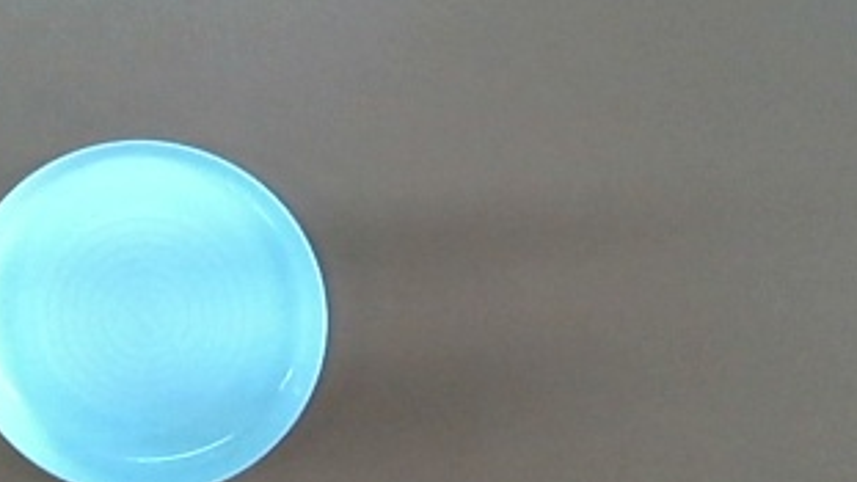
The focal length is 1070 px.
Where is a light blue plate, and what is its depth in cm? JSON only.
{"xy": [141, 312], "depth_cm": 55.0}
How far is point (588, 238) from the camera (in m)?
0.56
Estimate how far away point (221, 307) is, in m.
0.55
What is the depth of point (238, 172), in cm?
52.5
